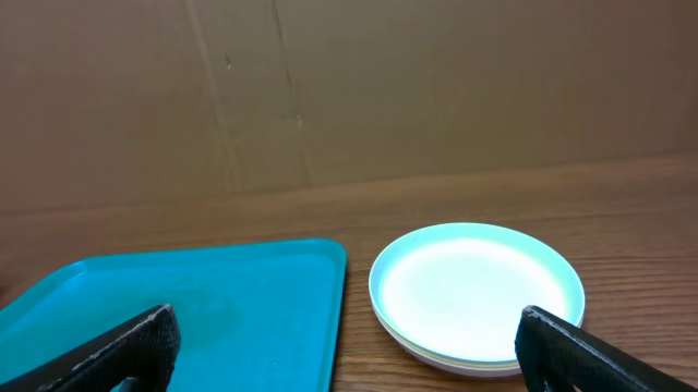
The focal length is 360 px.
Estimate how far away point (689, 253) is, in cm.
34.8
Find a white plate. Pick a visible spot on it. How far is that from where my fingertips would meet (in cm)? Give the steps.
Where the fingertips would meet: pixel (345, 324), depth ≈ 9.5 cm
White plate: pixel (459, 273), depth ≈ 36.4 cm
Ahead = object depth − fingertip depth = 36.4 − 9.5 = 26.9 cm
Right of the fingertips ≈ 11.7 cm
Down from the fingertips ≈ 4.7 cm
Distance = √(ahead² + right² + down²) = √(26.9² + 11.7² + 4.7²) = 29.7 cm
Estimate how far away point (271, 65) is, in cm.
56.9
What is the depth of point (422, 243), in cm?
39.7
